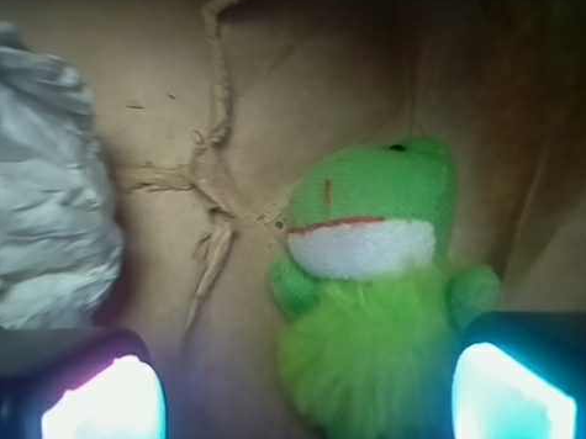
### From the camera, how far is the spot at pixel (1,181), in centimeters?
6.4 centimeters

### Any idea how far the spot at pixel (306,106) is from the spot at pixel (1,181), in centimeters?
7.3 centimeters

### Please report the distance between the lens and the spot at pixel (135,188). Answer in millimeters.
101 millimeters

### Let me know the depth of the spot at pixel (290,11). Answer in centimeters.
10.7 centimeters

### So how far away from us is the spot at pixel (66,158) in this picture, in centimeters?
7.2 centimeters

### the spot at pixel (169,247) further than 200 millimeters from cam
No

